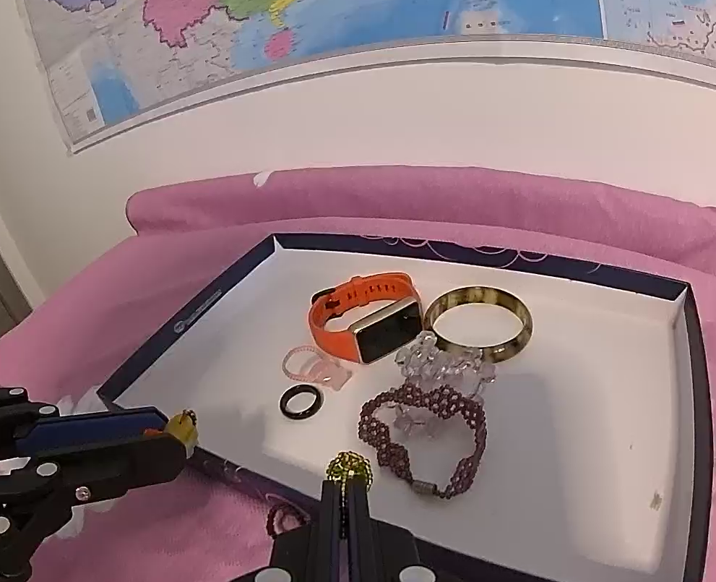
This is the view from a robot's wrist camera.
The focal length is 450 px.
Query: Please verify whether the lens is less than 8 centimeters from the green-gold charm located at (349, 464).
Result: No
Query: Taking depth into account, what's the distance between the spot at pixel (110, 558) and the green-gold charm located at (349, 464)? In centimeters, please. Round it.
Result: 14 centimeters
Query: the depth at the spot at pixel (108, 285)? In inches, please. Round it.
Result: 17 inches
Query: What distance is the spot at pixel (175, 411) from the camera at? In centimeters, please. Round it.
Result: 23 centimeters
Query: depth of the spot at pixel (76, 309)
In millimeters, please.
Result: 392 millimeters
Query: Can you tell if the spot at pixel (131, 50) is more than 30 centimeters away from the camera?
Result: Yes
